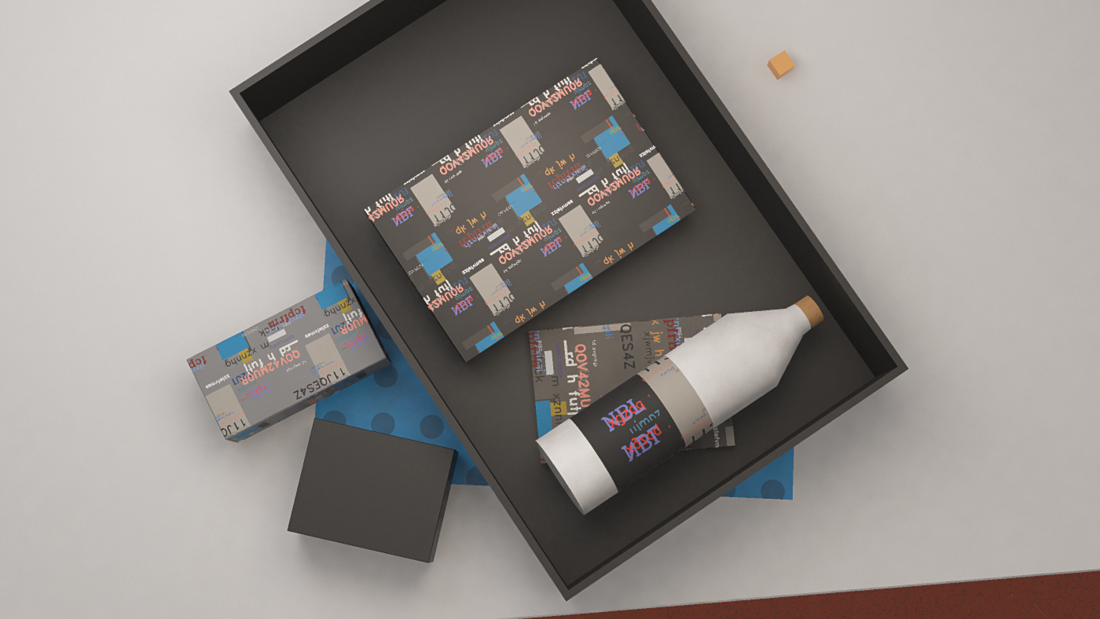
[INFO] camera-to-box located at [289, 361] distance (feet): 5.5
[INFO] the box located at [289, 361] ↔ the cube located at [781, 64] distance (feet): 2.0
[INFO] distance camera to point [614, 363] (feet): 5.7
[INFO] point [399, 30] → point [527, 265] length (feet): 1.0
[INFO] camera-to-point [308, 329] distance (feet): 5.5
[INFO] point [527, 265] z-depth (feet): 5.6
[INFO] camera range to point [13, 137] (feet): 5.9
